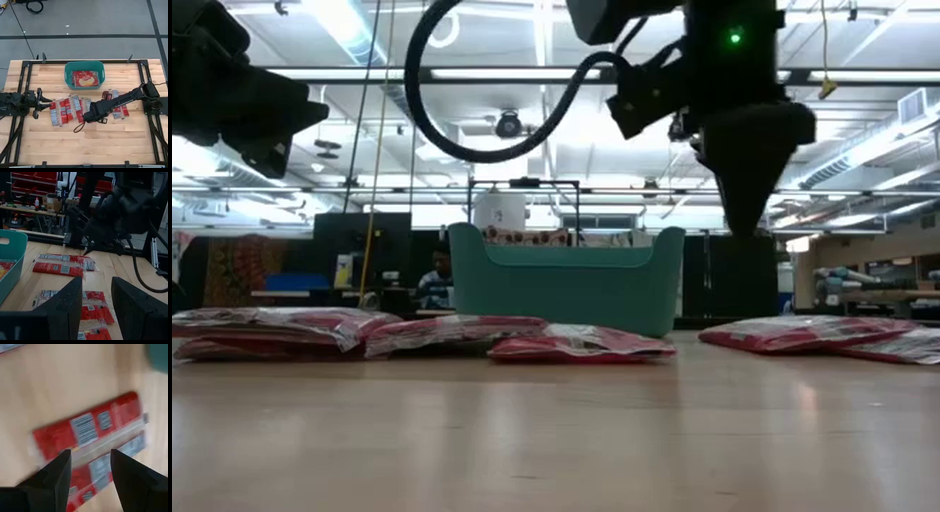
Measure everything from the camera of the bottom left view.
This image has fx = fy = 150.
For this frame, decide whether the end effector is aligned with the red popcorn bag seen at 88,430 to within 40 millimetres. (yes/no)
Yes
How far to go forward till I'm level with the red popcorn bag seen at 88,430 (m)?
Around 0.093 metres forward.
